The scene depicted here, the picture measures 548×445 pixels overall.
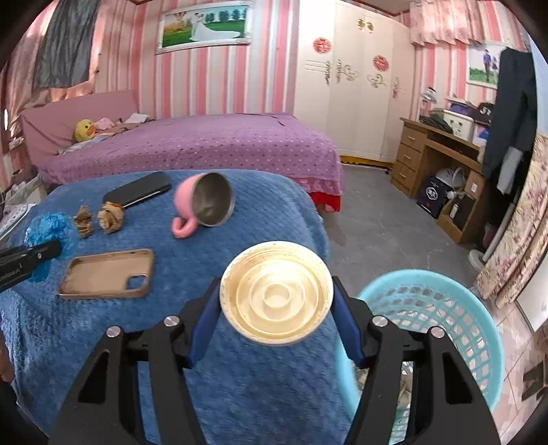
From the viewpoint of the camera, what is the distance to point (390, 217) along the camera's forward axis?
1.407 m

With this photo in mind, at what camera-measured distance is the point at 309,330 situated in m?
0.093

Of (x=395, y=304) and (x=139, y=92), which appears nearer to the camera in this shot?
(x=395, y=304)

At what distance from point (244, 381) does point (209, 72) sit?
10.239ft

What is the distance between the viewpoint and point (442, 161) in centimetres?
147.1

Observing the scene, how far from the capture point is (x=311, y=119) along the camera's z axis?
2.148 meters

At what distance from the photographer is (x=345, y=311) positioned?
0.276 ft

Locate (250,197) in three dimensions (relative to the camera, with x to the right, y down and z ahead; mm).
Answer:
(-42, -47, 366)

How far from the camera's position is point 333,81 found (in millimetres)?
1900

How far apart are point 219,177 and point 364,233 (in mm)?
1116

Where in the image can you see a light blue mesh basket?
(445, 308)

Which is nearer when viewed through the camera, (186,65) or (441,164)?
(441,164)

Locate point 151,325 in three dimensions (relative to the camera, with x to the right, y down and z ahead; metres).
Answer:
(-0.120, 0.097, 0.163)

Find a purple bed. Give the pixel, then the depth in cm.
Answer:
(206, 147), 92.7 cm

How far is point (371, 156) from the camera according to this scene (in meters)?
2.422

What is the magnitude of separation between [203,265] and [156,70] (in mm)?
3270

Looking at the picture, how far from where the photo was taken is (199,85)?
228.8 cm

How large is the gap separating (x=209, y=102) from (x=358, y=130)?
1990mm

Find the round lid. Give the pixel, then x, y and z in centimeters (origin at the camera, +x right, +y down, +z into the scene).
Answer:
[276, 292], at (0.1, 3.5, 10.7)

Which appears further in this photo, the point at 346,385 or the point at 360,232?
the point at 360,232

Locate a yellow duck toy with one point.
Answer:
[84, 129]
